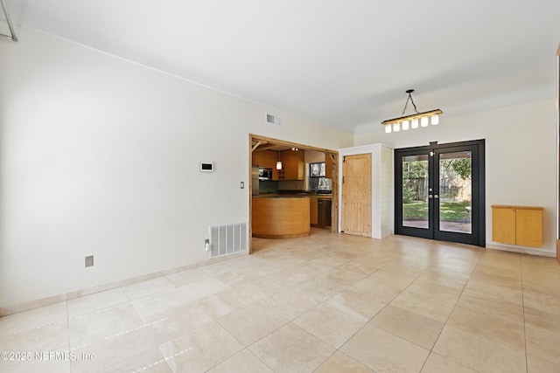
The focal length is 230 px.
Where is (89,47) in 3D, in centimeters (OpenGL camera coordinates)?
(-229, 168, -278)

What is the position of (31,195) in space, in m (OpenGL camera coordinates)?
(-2.62, -0.09, -2.42)

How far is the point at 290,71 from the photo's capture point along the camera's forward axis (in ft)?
10.9

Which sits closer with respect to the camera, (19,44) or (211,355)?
(211,355)

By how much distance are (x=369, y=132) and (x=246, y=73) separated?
4.67 m

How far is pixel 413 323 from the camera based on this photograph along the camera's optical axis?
7.04 ft

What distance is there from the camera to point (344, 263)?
12.7 ft

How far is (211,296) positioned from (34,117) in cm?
272

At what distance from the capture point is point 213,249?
3875mm

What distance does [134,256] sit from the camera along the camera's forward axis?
3072mm

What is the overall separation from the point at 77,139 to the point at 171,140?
1055mm

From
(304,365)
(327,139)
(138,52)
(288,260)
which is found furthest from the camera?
(327,139)

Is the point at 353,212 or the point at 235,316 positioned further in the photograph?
the point at 353,212

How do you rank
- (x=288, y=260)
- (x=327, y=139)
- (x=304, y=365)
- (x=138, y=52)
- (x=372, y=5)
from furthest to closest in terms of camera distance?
(x=327, y=139) → (x=288, y=260) → (x=138, y=52) → (x=372, y=5) → (x=304, y=365)

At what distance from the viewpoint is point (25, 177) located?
2400 millimetres

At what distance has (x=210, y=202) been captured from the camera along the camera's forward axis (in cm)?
384

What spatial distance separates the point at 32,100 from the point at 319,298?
12.4 ft

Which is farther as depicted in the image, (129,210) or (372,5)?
(129,210)

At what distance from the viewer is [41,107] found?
2.48 meters

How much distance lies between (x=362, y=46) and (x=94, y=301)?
425 cm

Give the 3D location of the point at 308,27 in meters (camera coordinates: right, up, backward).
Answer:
(0.30, 1.67, -2.41)

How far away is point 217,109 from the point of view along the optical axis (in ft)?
12.9

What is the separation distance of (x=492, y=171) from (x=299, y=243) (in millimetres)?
4349
